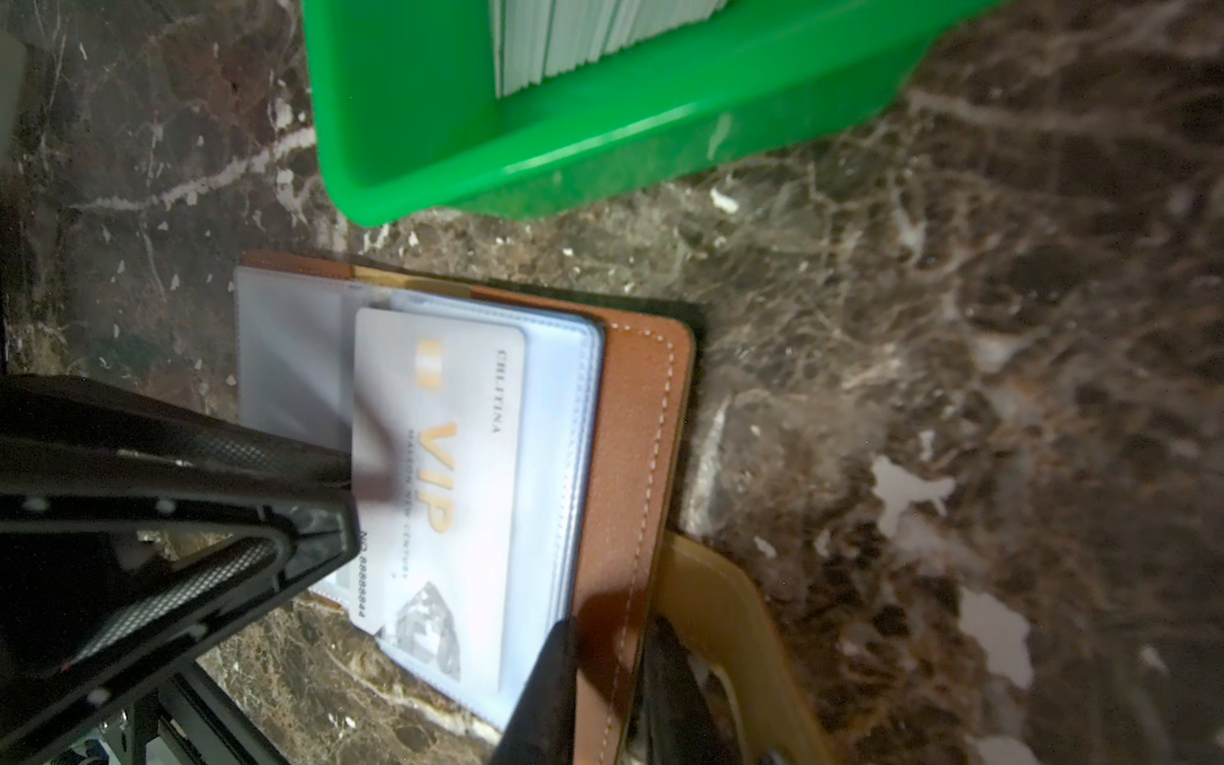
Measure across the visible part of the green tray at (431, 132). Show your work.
Physical size ≈ 9.1 cm
Edge pixels: (314, 113), (877, 113)
Size in the image = 877 - 314 = 563 px
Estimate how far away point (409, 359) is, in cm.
10.6
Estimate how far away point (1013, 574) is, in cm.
6.8
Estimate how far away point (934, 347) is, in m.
0.07
